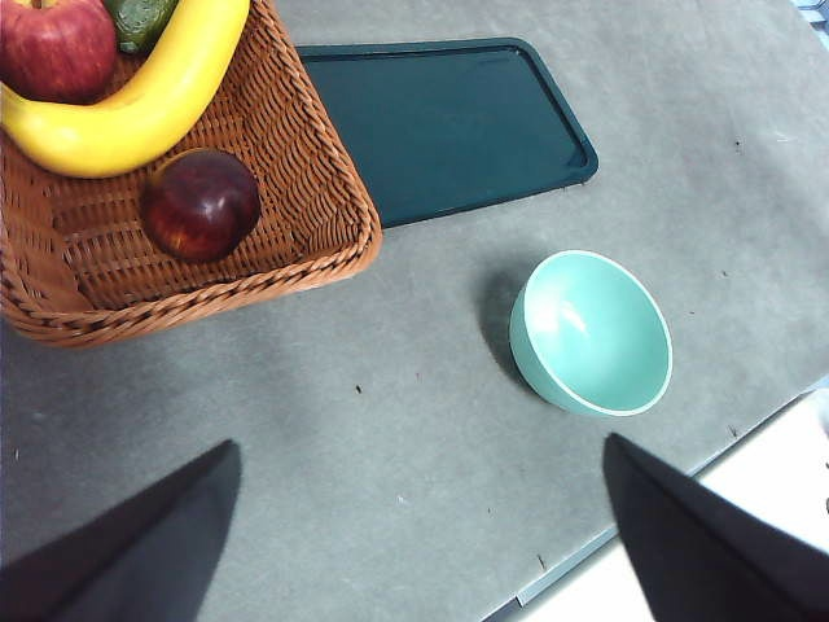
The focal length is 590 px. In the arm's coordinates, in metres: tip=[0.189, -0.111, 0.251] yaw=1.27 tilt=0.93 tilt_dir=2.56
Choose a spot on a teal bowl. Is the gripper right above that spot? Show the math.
Teal bowl: pixel (591, 332)
Going straight down, the gripper lands at: (278, 575)
Gap right in the image ≈ 0.217 m
Gap up in the image ≈ 0.178 m
Image right, in the arm's axes = (cos(yaw), sin(yaw)) = (cos(1.27), sin(1.27)) = (0.296, 0.955)
Image up, in the arm's axes = (-sin(yaw), cos(yaw)) = (-0.955, 0.296)
Move = gap right × image right + gap up × image up = 0.217 × (0.296, 0.955) + 0.178 × (-0.955, 0.296) = (-0.106, 0.260) m
Target = tip + move = (0.189, -0.111) + (-0.106, 0.260) = (0.083, 0.149) m
Length of the move = √((-0.106)² + 0.260²) = 0.281 m
Lined up (within 0.02 m)? 0.281 ≥ 0.02, so no
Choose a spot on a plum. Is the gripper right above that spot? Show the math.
Plum: pixel (201, 204)
Going straight down, the gripper lands at: (278, 575)
Gap right in the image ≈ -0.071 m
Gap up in the image ≈ 0.171 m
Image right, in the arm's axes = (cos(yaw), sin(yaw)) = (cos(1.27), sin(1.27)) = (0.296, 0.955)
Image up, in the arm's axes = (-sin(yaw), cos(yaw)) = (-0.955, 0.296)
Move = gap right × image right + gap up × image up = -0.071 × (0.296, 0.955) + 0.171 × (-0.955, 0.296) = (-0.184, -0.017) m
Target = tip + move = (0.189, -0.111) + (-0.184, -0.017) = (0.005, -0.128) m
Length of the move = √((-0.184)² + (-0.017)²) = 0.185 m
Lined up (within 0.02 m)? 0.185 ≥ 0.02, so no
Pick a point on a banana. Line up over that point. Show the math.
Banana: pixel (136, 97)
Going straight down, the gripper lands at: (278, 575)
Gap right in the image ≈ -0.117 m
Gap up in the image ≈ 0.238 m
Image right, in the arm's axes = (cos(yaw), sin(yaw)) = (cos(1.27), sin(1.27)) = (0.296, 0.955)
Image up, in the arm's axes = (-sin(yaw), cos(yaw)) = (-0.955, 0.296)
Move = gap right × image right + gap up × image up = -0.117 × (0.296, 0.955) + 0.238 × (-0.955, 0.296) = (-0.262, -0.041) m
Target = tip + move = (0.189, -0.111) + (-0.262, -0.041) = (-0.073, -0.152) m
Length of the move = √((-0.262)² + (-0.041)²) = 0.265 m
Lined up before the move (within 0.02 m)? 0.265 ≥ 0.02, so no
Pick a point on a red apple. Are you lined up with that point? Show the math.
Red apple: pixel (56, 46)
Going straight down, the gripper lands at: (278, 575)
Gap right in the image ≈ -0.157 m
Gap up in the image ≈ 0.242 m
Image right, in the arm's axes = (cos(yaw), sin(yaw)) = (cos(1.27), sin(1.27)) = (0.296, 0.955)
Image up, in the arm's axes = (-sin(yaw), cos(yaw)) = (-0.955, 0.296)
Move = gap right × image right + gap up × image up = -0.157 × (0.296, 0.955) + 0.242 × (-0.955, 0.296) = (-0.278, -0.078) m
Target = tip + move = (0.189, -0.111) + (-0.278, -0.078) = (-0.089, -0.189) m
Length of the move = √((-0.278)² + (-0.078)²) = 0.289 m
Lined up (within 0.02 m)? 0.289 ≥ 0.02, so no
